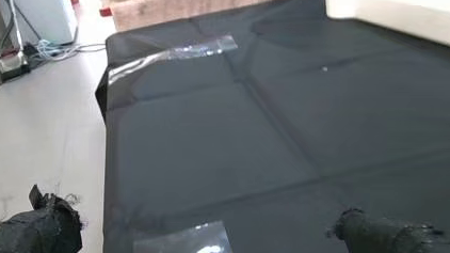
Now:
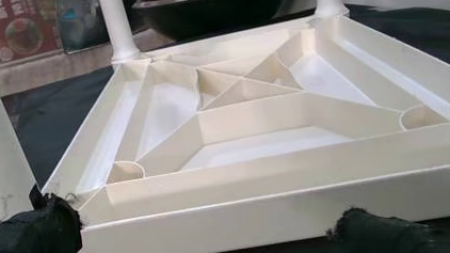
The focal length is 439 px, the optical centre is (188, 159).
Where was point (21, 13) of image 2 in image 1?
out of view
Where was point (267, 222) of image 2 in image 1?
out of view
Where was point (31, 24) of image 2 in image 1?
out of view
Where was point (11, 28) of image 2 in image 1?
out of view
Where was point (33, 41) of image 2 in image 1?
out of view
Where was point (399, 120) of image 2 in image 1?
out of view
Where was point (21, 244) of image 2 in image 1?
on the gripper
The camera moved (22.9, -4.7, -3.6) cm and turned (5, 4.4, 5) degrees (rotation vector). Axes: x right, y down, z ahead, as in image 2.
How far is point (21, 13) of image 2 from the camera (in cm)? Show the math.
Match in image 1: out of view, so can't triangulate
Estimated depth: about 102.9 cm
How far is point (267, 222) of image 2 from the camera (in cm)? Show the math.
Match in image 1: out of view, so can't triangulate
Estimated depth: about 20.4 cm
